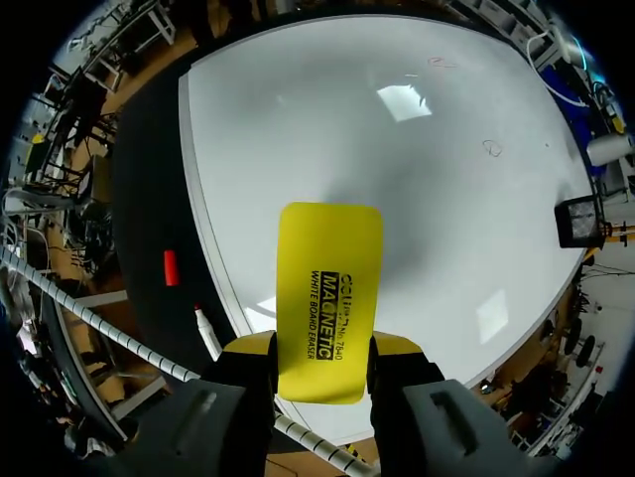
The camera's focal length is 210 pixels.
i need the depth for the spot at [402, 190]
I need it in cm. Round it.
18

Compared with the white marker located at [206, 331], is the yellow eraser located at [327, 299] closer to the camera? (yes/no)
yes

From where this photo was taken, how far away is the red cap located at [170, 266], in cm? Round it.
18

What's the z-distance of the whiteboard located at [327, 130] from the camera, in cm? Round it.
18

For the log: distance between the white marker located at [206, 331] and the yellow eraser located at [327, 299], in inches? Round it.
6

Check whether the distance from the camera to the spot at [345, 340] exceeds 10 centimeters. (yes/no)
no

